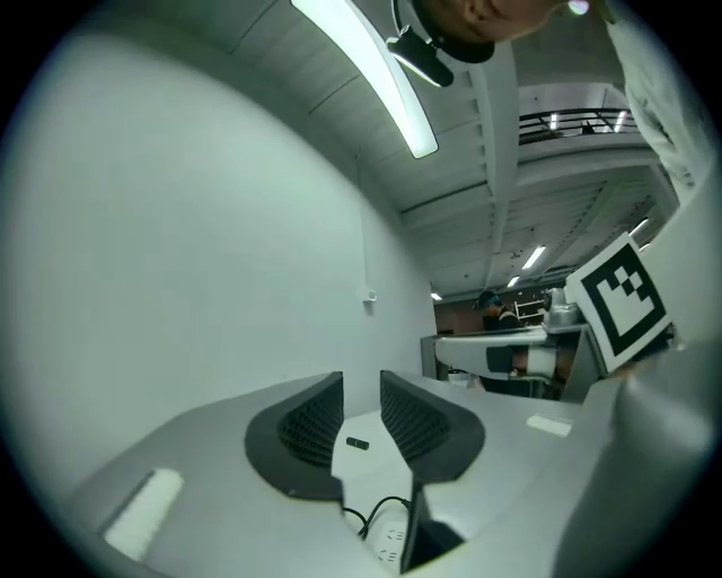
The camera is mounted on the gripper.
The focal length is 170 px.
In this image, the depth of point (395,152) is roughly 124 cm.
In this image, the depth of point (492,252) is roughly 260 cm.
In this image, the depth of point (392,237) is roughly 153 cm.
In this image, the depth of point (335,137) is roughly 108 cm.
In this image, the depth of point (296,241) is roughly 65 cm.
In this image, the depth of point (228,213) is roughly 44 cm.
The camera is separated from point (425,297) by 213 cm.
